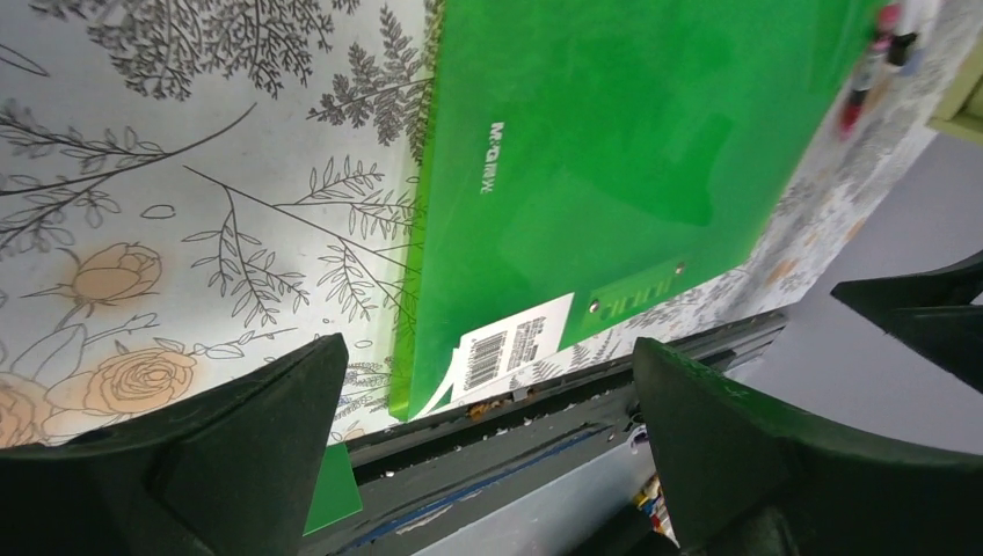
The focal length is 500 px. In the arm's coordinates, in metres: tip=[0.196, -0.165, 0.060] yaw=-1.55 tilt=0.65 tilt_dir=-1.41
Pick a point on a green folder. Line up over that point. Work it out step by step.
Green folder: at (626, 116)
Spot straight below the gripper: (399, 252)
Error right in the image ≈ 0.109 m
Error up in the image ≈ 0.021 m
Image right, in the arm's axes = (cos(yaw), sin(yaw)) = (cos(-1.55), sin(-1.55)) = (0.021, -1.000)
Image up, in the arm's axes = (-sin(yaw), cos(yaw)) = (1.000, 0.021)
Move = error right * image right + error up * image up = 0.109 * (0.021, -1.000) + 0.021 * (1.000, 0.021) = (0.023, -0.109) m
New position = tip + move = (0.196, -0.165) + (0.023, -0.109) = (0.219, -0.274) m
Length of the move = sqrt(0.023^2 + (-0.109)^2) = 0.111 m
Lined up before moving (within 0.02 m)? 0.111 >= 0.02, so no
